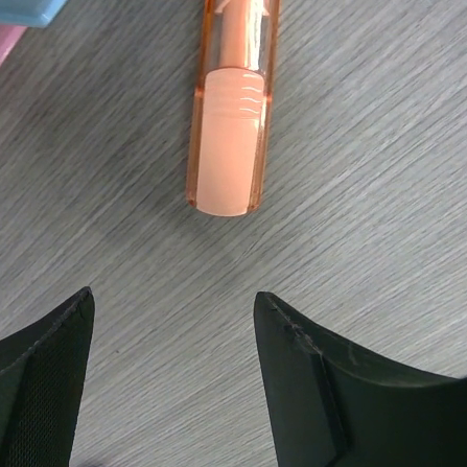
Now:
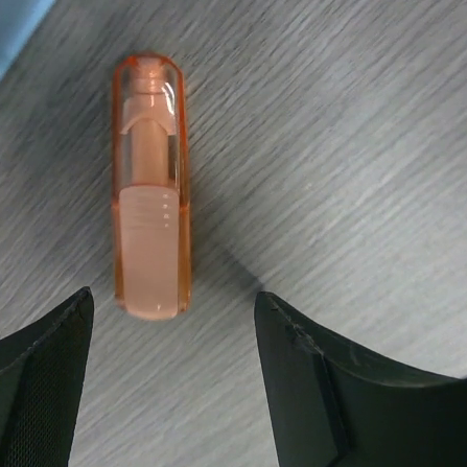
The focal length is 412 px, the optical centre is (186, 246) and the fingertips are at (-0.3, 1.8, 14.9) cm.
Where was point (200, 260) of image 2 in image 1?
[271, 161]
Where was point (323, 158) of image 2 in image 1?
[407, 55]
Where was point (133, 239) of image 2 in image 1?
[213, 128]
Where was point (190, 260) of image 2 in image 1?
[265, 156]
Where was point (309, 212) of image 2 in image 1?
[385, 114]
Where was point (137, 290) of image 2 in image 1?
[210, 185]
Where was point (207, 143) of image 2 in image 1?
[292, 35]
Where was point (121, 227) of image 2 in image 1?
[203, 114]
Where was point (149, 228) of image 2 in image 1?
[231, 116]
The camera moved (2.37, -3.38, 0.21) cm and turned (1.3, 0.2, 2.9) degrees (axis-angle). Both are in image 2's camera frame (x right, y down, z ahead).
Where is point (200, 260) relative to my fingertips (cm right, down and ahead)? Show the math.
Same point in image 1: (271, 161)
Lens distortion: small
With the camera's turn undone = (271, 161) rotated by (-1.3, -0.2, -2.9) degrees = (265, 167)
Disparity in y = 167 − 260 = -93 px
Pixels from centre = 167 − 246 = -79 px
Depth = (focal length × move down − pixels from centre × move ahead) ÷ disparity = (412 × (-3.38) − (-79) × 0.21) ÷ (-93) = (-1392.56 − (-16.59)) ÷ (-93) = -1375.97 ÷ (-93) = 14.8 cm
Right of the camera = (x − centre x) × depth ÷ focal length = (200 − 186) × 14.8 ÷ 412 = 0.5 cm
Down from the camera = (y − centre y) × depth ÷ focal length = (260 − 246) × 14.8 ÷ 412 = 0.5 cm
From the fingertips = (right, down, depth) − fingertips = (0.5, 0.5, 14.8) − (-0.3, 1.8, 14.9) = (0.8, -1.3, -0.1) cm
Would the fingertips close on that exact spot? maybe
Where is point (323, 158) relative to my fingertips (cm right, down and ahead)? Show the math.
Same point in image 1: (407, 55)
Lens distortion: small
With the camera's turn undone = (407, 55) rotated by (-1.3, -0.2, -2.9) degrees = (393, 56)
Disparity in y = 56 − 158 = -102 px
Pixels from centre = 56 − 246 = -190 px
Depth = (focal length × move down − pixels from centre × move ahead) ÷ disparity = (412 × (-3.38) − (-190) × 0.21) ÷ (-102) = (-1392.56 − (-39.9)) ÷ (-102) = -1352.66 ÷ (-102) = 13.3 cm
Right of the camera = (x − centre x) × depth ÷ focal length = (323 − 186) × 13.3 ÷ 412 = 4.4 cm
Down from the camera = (y − centre y) × depth ÷ focal length = (158 − 246) × 13.3 ÷ 412 = -2.8 cm
From the fingertips = (right, down, depth) − fingertips = (4.4, -2.8, 13.3) − (-0.3, 1.8, 14.9) = (4.7, -4.6, -1.6) cm
Would the fingertips close on that exact spot? no
